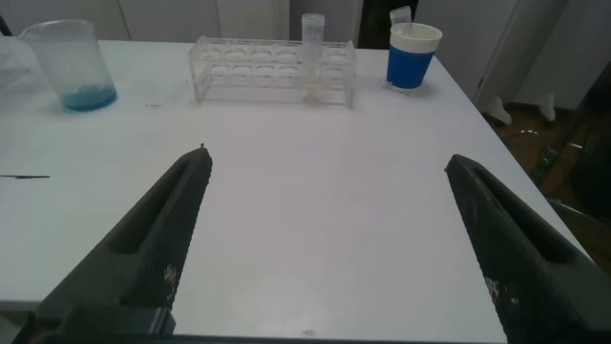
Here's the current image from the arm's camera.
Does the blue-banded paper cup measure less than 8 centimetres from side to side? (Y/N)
Y
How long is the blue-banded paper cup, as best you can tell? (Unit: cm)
10.5
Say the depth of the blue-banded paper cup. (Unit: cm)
45.6
